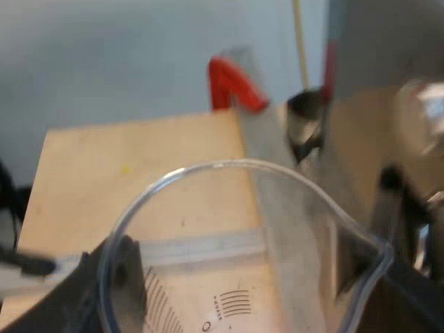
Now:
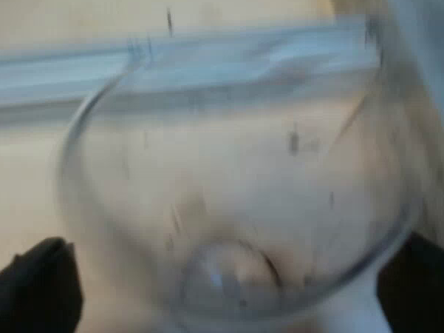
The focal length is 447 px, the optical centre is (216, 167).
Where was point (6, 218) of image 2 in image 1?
out of view
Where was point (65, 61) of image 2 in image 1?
hidden
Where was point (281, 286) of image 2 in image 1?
out of view
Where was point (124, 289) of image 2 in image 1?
out of view
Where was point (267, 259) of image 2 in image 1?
out of view
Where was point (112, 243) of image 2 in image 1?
out of view
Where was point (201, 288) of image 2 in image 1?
out of view
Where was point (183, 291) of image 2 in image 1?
out of view
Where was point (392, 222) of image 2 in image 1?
out of view
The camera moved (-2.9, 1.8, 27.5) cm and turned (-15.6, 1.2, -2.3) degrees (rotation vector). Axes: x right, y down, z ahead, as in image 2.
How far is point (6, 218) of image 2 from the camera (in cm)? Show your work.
Match in image 1: out of view, so can't triangulate
Depth ≈ 19.1 cm
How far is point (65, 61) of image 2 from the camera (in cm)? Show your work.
Match in image 1: hidden, so can't triangulate
Depth ≈ 20.2 cm
